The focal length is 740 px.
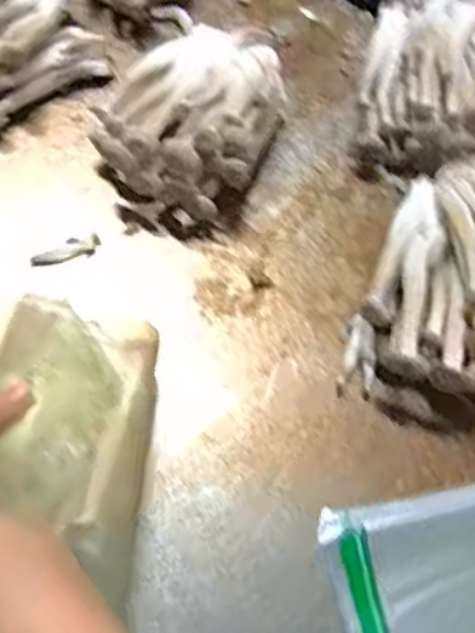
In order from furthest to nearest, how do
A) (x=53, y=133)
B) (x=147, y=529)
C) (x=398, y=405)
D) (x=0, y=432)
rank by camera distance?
(x=53, y=133)
(x=398, y=405)
(x=147, y=529)
(x=0, y=432)

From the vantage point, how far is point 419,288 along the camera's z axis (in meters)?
0.57

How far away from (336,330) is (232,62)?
241mm

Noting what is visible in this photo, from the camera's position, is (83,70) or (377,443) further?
(83,70)

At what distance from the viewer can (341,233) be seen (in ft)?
2.16

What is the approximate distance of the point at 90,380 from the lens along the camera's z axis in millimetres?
493

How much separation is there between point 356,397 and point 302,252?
0.434 ft

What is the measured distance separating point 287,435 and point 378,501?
8.1 cm

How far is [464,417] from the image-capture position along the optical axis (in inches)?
23.64

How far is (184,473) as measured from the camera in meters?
0.56

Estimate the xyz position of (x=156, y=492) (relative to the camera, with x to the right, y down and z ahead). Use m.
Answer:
(-0.060, 0.129, 0.557)

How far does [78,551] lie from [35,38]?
1.437 ft

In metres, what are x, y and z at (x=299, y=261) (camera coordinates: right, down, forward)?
(0.053, -0.048, 0.640)

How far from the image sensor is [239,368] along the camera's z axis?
0.60 m

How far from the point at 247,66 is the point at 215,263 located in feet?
0.56

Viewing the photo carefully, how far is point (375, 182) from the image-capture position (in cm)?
68.2

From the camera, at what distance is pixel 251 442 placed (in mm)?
576

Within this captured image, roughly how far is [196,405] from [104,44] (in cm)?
36.6

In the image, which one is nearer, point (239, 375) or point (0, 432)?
point (0, 432)

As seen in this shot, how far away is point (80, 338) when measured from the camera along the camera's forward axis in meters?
0.50

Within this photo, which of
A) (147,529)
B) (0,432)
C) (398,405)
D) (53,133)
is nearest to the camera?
(0,432)

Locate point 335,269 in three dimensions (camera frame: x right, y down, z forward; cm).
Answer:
(8.3, -4.0, 64.1)

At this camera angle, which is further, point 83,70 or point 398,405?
point 83,70
